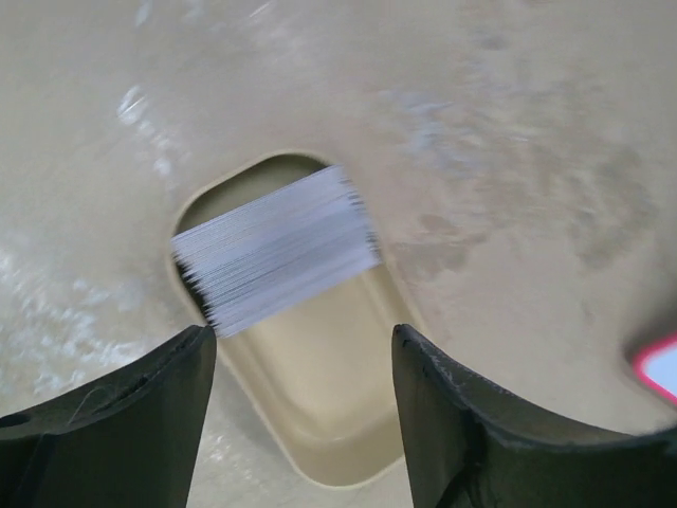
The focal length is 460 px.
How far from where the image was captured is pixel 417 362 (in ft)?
0.356

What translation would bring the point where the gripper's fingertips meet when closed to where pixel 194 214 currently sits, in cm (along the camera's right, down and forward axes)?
(-6.9, -4.9, 10.5)

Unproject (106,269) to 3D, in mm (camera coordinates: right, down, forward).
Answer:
(-127, 8, 244)

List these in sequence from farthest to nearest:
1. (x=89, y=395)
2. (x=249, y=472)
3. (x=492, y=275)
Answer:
1. (x=492, y=275)
2. (x=249, y=472)
3. (x=89, y=395)

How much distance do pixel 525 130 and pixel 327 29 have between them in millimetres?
146

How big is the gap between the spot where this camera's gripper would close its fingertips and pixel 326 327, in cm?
13.8

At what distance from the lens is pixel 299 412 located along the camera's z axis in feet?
0.940

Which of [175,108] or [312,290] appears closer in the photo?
[312,290]

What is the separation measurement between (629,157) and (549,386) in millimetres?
178

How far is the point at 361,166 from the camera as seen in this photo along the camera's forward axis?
0.908ft

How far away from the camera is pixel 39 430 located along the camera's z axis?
62 millimetres

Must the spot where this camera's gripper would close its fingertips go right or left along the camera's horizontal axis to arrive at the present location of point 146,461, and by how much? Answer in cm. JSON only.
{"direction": "left", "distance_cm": 2.6}

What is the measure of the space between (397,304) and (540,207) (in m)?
0.122

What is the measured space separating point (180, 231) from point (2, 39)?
4.90 inches

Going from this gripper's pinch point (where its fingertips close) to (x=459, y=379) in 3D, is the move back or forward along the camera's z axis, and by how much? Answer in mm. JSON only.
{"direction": "back", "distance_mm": 51}

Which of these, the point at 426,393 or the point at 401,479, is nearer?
the point at 426,393

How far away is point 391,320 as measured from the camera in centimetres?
29.6

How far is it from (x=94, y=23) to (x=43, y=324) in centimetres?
15.9

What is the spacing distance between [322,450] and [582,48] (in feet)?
1.050

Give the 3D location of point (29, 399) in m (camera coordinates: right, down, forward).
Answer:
(-0.169, 0.080, 0.241)

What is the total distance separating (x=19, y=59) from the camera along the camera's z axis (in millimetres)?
219

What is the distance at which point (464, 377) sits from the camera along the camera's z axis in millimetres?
98

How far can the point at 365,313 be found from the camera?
11.43 inches

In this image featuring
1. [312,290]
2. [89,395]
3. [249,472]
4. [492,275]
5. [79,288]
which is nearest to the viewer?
[89,395]

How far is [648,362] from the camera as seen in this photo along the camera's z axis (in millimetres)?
337

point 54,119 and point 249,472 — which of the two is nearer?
point 54,119

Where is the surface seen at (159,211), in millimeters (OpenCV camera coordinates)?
(-99, -23, 247)
